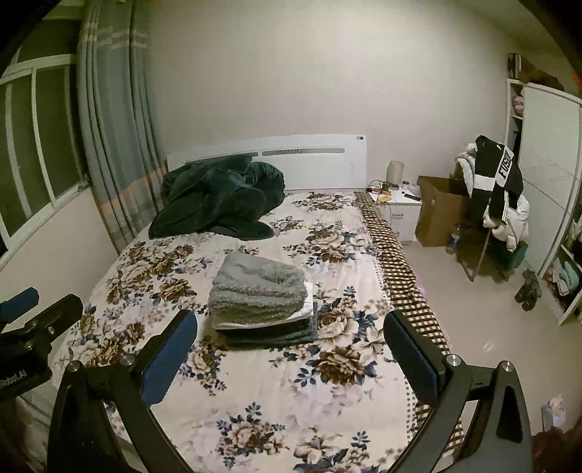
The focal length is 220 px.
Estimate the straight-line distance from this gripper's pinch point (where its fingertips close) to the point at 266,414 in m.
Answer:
0.65

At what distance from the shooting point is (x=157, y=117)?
1603 millimetres

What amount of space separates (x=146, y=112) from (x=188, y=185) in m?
0.96

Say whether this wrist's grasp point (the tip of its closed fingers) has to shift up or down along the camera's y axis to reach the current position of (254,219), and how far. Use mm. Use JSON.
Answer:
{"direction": "up", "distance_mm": 230}

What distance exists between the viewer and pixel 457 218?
1647 mm

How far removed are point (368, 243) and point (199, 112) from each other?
71.30 inches

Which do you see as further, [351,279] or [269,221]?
[269,221]

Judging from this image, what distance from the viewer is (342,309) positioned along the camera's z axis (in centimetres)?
88.7

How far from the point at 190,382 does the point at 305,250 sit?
35.30 inches

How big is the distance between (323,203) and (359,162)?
1.876 feet

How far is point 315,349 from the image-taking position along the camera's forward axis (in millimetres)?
741

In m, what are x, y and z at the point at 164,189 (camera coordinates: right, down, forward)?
(-1.245, -0.580, 1.856)

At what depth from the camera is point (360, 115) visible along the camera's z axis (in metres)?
1.61

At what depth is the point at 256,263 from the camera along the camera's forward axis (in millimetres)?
764

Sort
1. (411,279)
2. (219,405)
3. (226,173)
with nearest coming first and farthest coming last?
(219,405)
(411,279)
(226,173)

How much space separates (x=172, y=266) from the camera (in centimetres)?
115.5

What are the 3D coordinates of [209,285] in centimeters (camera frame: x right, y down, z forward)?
(-40.8, 18.4, 103.9)

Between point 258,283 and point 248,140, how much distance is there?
153.8cm

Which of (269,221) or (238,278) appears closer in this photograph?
(238,278)

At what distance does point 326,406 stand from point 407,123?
2.17 metres

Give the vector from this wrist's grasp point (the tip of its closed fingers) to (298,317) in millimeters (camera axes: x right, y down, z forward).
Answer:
(24, 189, 566)

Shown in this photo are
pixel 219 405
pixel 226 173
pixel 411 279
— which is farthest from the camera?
pixel 226 173

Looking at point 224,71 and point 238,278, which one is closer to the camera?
point 238,278

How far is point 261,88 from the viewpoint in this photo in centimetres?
151.0

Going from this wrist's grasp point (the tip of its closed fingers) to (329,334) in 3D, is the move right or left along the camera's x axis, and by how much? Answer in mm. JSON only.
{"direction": "right", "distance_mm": 147}

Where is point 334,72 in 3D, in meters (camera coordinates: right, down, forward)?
(0.362, -1.479, 1.402)

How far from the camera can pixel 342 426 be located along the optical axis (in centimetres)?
50.4
